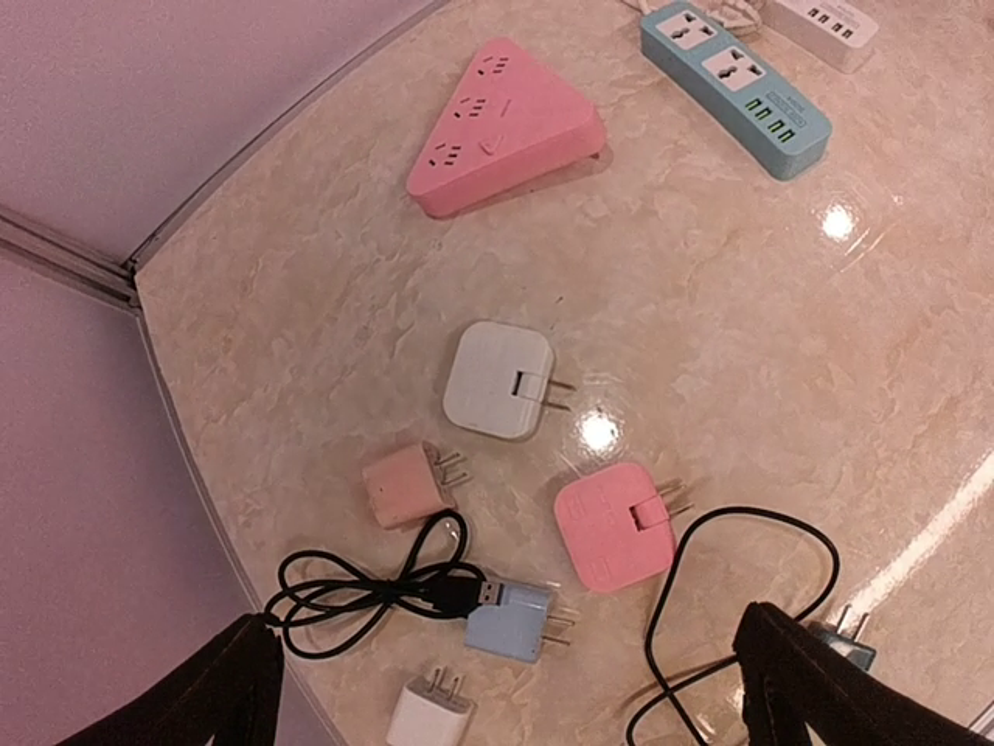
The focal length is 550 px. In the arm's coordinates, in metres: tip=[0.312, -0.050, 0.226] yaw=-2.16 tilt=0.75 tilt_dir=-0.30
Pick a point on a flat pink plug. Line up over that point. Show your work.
Flat pink plug: pixel (614, 526)
Going straight down, the gripper lands at: (600, 557)
Offset right in the image ≈ 0.008 m
Offset up in the image ≈ 0.016 m
Image right, in the arm's axes = (cos(yaw), sin(yaw)) = (cos(-2.16), sin(-2.16)) = (-0.556, -0.831)
Image up, in the arm's axes = (-sin(yaw), cos(yaw)) = (0.831, -0.556)
Move = offset right × image right + offset up × image up = 0.008 × (-0.556, -0.831) + 0.016 × (0.831, -0.556) = (0.009, -0.016) m
Target = tip + move = (0.312, -0.050) + (0.009, -0.016) = (0.321, -0.066) m
Distance to move = √(0.009² + (-0.016)²) = 0.018 m
Lined up already (within 0.02 m)? 0.018 < 0.02, so yes
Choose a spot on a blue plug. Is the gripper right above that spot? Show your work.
Blue plug: pixel (510, 622)
Going straight down, the gripper lands at: (600, 557)
Offset right in the image ≈ -0.049 m
Offset up in the image ≈ -0.035 m
Image right, in the arm's axes = (cos(yaw), sin(yaw)) = (cos(-2.16), sin(-2.16)) = (-0.556, -0.831)
Image up, in the arm's axes = (-sin(yaw), cos(yaw)) = (0.831, -0.556)
Move = offset right × image right + offset up × image up = -0.049 × (-0.556, -0.831) + (-0.035) × (0.831, -0.556) = (-0.002, 0.060) m
Target = tip + move = (0.312, -0.050) + (-0.002, 0.060) = (0.310, 0.010) m
Distance to move = √((-0.002)² + 0.060²) = 0.060 m
Lined up (within 0.02 m)? 0.060 ≥ 0.02, so no
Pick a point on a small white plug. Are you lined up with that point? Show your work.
Small white plug: pixel (427, 718)
Going straight down, the gripper lands at: (600, 557)
Offset right in the image ≈ -0.101 m
Offset up in the image ≈ -0.100 m
Image right, in the arm's axes = (cos(yaw), sin(yaw)) = (cos(-2.16), sin(-2.16)) = (-0.556, -0.831)
Image up, in the arm's axes = (-sin(yaw), cos(yaw)) = (0.831, -0.556)
Move = offset right × image right + offset up × image up = -0.101 × (-0.556, -0.831) + (-0.100) × (0.831, -0.556) = (-0.027, 0.140) m
Target = tip + move = (0.312, -0.050) + (-0.027, 0.140) = (0.285, 0.090) m
Distance to move = √((-0.027)² + 0.140²) = 0.143 m
Lined up (within 0.02 m)? 0.143 ≥ 0.02, so no
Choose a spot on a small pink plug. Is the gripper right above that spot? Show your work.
Small pink plug: pixel (404, 482)
Going straight down, the gripper lands at: (600, 557)
Offset right in the image ≈ -0.110 m
Offset up in the image ≈ 0.043 m
Image right, in the arm's axes = (cos(yaw), sin(yaw)) = (cos(-2.16), sin(-2.16)) = (-0.556, -0.831)
Image up, in the arm's axes = (-sin(yaw), cos(yaw)) = (0.831, -0.556)
Move = offset right × image right + offset up × image up = -0.110 × (-0.556, -0.831) + 0.043 × (0.831, -0.556) = (0.097, 0.068) m
Target = tip + move = (0.312, -0.050) + (0.097, 0.068) = (0.409, 0.018) m
Distance to move = √(0.097² + 0.068²) = 0.118 m
Lined up (within 0.02 m)? 0.118 ≥ 0.02, so no
